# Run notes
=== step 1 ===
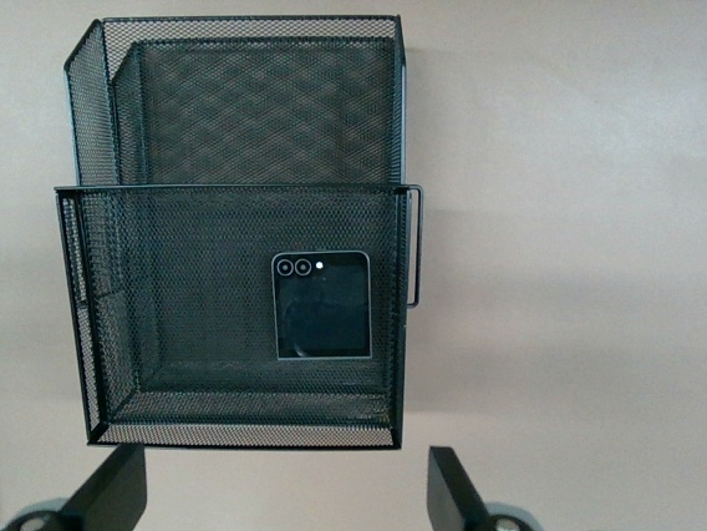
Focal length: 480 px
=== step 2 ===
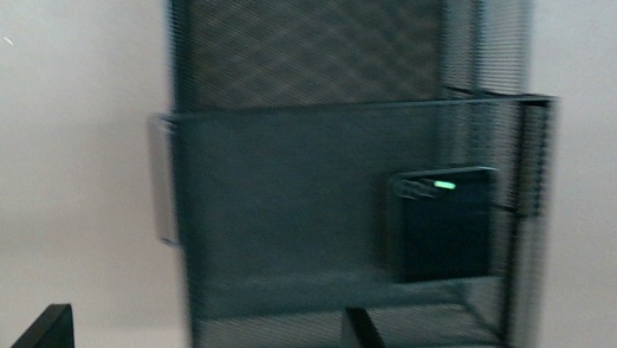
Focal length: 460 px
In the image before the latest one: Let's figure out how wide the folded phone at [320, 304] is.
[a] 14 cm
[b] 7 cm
b

